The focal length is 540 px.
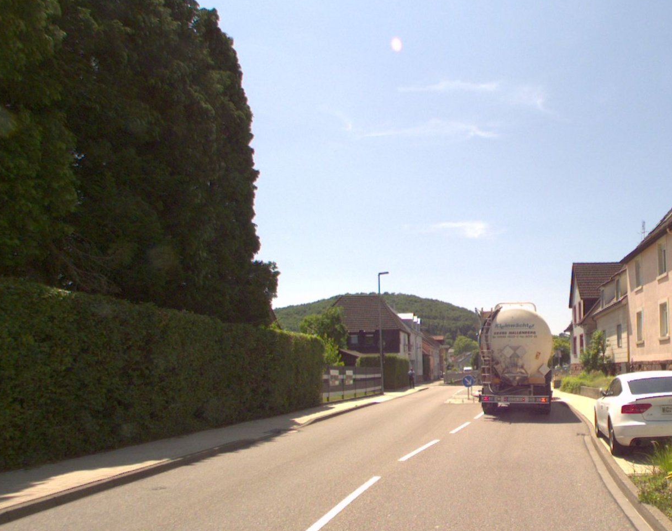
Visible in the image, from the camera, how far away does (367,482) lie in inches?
283

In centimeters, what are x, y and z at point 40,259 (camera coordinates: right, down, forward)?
(-502, 7, 1170)

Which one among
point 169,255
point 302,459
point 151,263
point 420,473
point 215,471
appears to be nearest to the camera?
point 420,473

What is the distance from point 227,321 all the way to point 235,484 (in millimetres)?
10525

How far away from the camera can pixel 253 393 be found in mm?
17436

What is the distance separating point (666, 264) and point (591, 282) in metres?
22.4

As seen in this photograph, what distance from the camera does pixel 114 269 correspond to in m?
13.1

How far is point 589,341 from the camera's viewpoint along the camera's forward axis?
39331mm

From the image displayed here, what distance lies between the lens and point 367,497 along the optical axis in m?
6.46

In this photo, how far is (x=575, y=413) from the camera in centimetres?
1783

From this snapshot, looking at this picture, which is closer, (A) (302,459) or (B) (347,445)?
(A) (302,459)

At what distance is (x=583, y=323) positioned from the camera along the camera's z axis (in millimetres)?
39759

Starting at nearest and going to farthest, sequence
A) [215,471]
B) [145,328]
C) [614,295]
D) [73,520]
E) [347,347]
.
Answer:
[73,520]
[215,471]
[145,328]
[614,295]
[347,347]

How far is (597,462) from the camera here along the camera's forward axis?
7.53m

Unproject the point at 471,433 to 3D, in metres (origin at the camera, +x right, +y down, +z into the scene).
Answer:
(3.37, 4.15, 12.91)

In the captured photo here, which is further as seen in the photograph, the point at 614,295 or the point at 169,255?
the point at 614,295

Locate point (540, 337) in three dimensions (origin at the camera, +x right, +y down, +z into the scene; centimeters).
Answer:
(644, 212, 1613)

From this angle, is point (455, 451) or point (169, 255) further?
point (169, 255)

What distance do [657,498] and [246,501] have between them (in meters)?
4.77

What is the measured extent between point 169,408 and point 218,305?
3.77 metres

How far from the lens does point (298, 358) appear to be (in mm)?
20084

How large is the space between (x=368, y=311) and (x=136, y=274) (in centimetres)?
5624

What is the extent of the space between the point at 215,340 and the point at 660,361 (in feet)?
62.6
